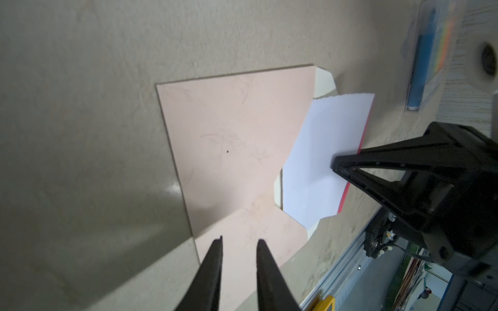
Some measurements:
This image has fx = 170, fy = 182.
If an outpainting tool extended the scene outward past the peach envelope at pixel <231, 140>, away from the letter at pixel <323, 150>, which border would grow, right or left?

Left

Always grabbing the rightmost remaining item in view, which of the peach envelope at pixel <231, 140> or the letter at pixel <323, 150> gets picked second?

The peach envelope

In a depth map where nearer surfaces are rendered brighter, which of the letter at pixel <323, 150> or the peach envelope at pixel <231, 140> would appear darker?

The letter

